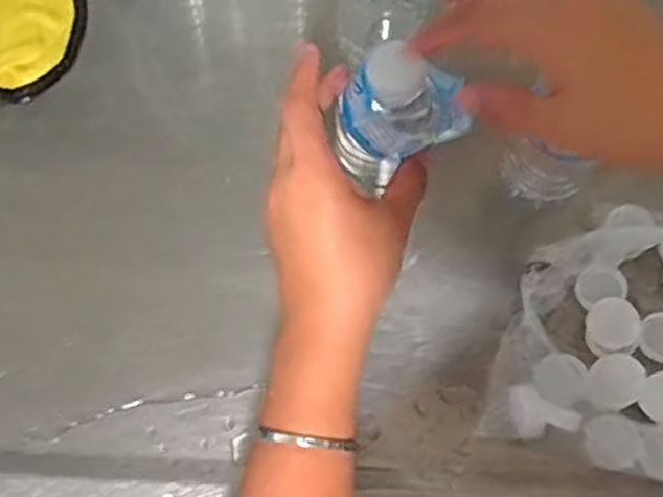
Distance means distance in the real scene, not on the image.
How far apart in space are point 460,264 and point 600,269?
0.297ft

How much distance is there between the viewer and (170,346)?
53.7 cm

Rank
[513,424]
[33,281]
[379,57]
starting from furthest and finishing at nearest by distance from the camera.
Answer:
[33,281] > [513,424] > [379,57]

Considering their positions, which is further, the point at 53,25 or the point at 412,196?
the point at 53,25

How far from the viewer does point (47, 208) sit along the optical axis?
0.584 meters

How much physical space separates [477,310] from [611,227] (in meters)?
0.108

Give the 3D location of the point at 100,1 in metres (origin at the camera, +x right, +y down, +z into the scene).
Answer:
(-0.182, -0.194, 0.627)

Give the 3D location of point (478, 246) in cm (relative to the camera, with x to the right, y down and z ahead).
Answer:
(10.4, -0.1, 57.2)

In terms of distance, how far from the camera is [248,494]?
1.198 ft

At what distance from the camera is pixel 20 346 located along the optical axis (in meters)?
0.540

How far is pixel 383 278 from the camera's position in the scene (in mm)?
406

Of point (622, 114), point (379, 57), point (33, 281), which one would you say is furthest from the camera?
point (33, 281)

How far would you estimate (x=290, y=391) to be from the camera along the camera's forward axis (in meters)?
0.387

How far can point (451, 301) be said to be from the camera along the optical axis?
0.540 meters

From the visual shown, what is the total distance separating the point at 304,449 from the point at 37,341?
0.254m

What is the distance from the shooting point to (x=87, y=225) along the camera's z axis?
58.2 cm

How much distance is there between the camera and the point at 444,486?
1.620 feet

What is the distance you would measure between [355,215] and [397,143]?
0.156 feet

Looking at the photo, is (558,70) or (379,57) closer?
(558,70)

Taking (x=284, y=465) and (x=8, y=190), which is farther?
(x=8, y=190)

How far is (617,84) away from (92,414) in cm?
36.6

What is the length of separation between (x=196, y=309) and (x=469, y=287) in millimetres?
187

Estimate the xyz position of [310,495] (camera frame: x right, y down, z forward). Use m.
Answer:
(-0.010, 0.112, 0.363)
